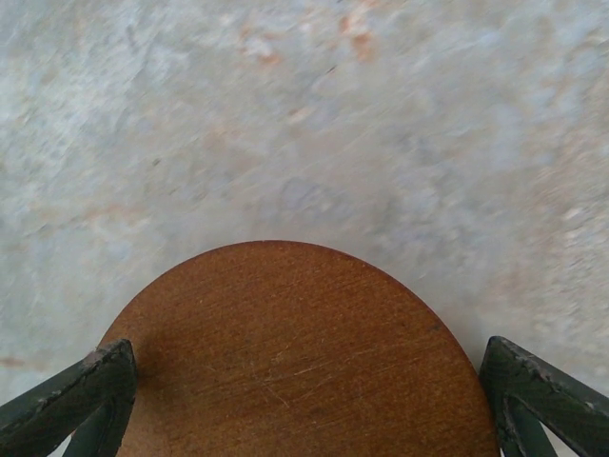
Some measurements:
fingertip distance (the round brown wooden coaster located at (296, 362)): 0.007 meters.
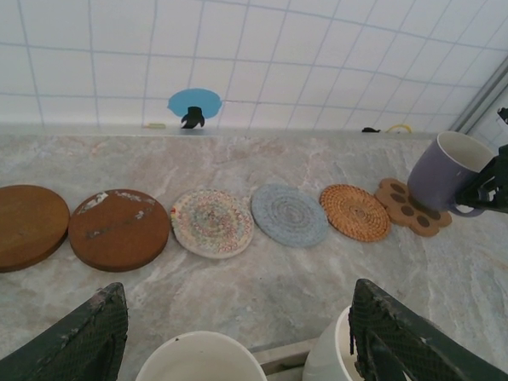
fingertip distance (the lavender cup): 0.443 meters.
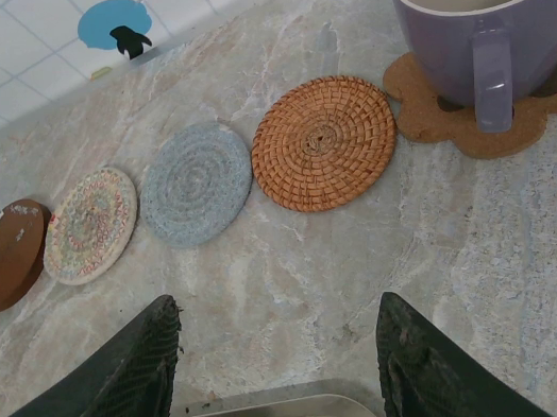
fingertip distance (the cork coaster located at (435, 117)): 0.204 meters.
